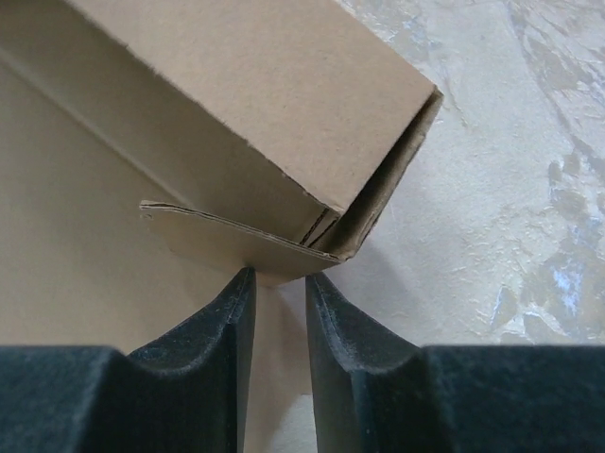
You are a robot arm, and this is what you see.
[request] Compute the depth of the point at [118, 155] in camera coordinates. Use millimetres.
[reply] 193 mm.
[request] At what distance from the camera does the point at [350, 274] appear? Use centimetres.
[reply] 18.9 cm.
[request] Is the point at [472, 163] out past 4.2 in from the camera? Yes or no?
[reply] Yes.
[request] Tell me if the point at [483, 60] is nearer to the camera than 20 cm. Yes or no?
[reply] No.
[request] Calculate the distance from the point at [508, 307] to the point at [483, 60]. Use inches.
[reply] 5.7 in.
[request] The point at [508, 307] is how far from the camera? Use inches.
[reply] 7.5 in.
